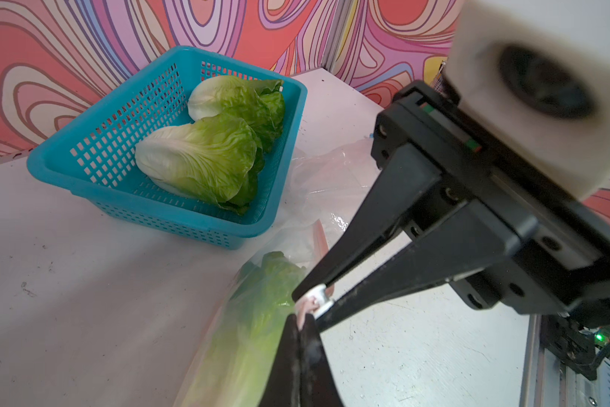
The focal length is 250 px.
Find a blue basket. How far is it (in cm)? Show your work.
Location: (83, 160)
Opposite edges: (84, 112), (287, 169)
Apparent span = √((287 - 84)² + (169 - 112)²) = 211 px
Actual span ≈ 26.2 cm
Depth = focal length · actual span / apparent span = 250 · 26.2 / 211 = 31.0 cm
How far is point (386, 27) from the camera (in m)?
0.718
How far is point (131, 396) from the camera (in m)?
0.241
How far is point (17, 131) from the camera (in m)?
0.384
